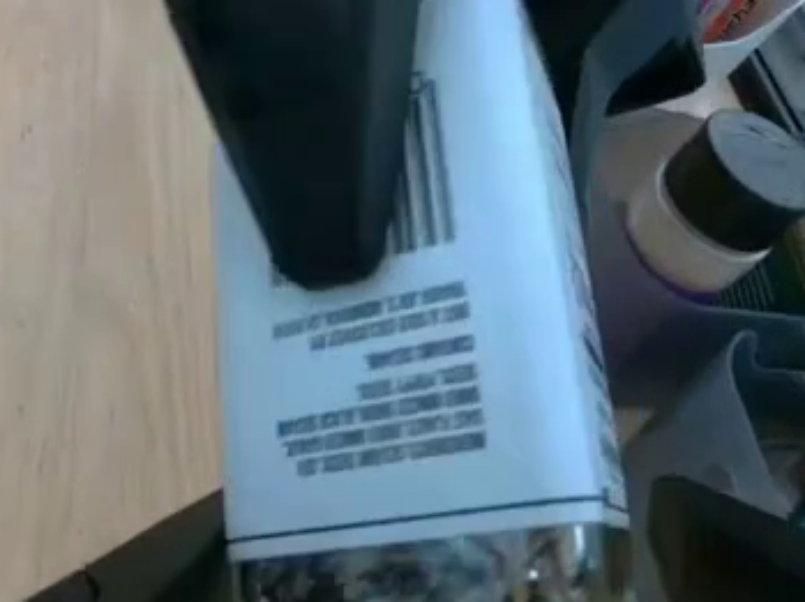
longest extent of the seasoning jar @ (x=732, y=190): 6.3 cm
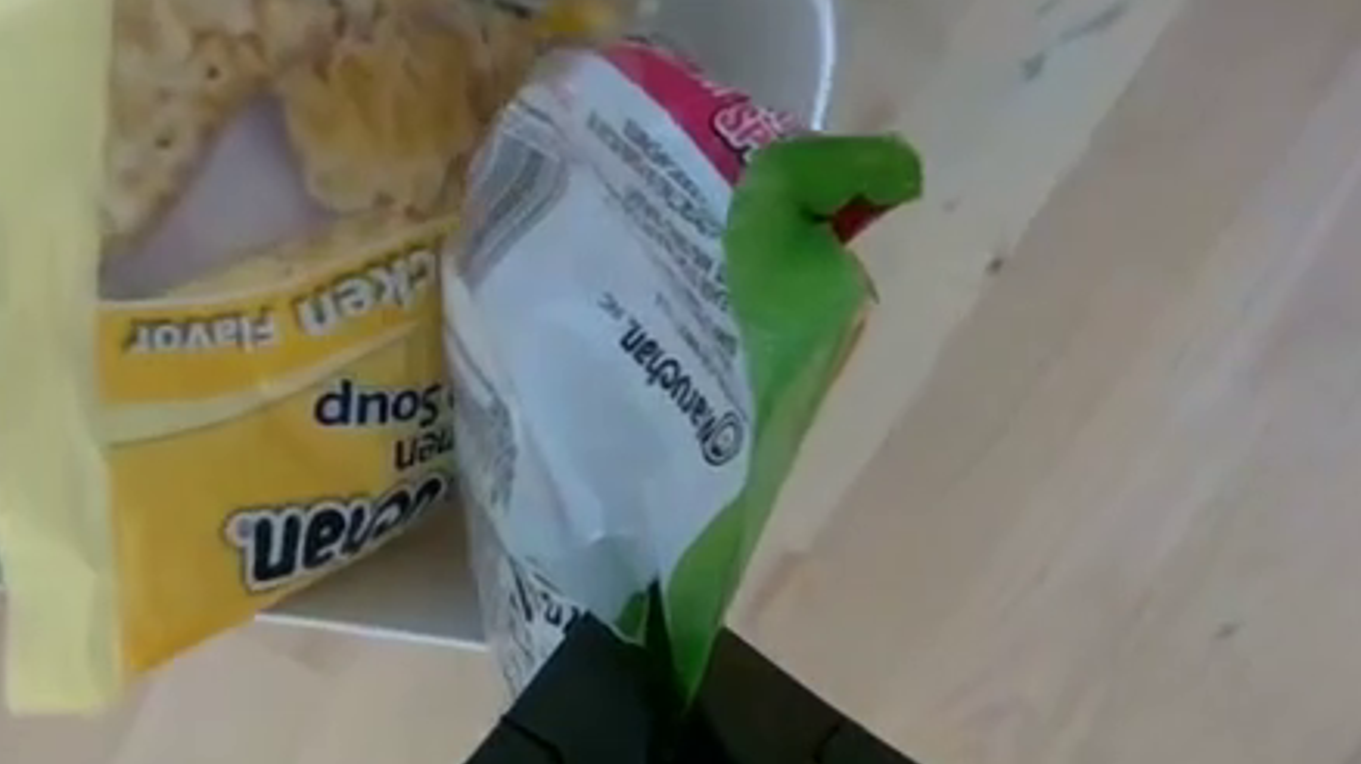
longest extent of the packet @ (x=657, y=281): 6.6 cm
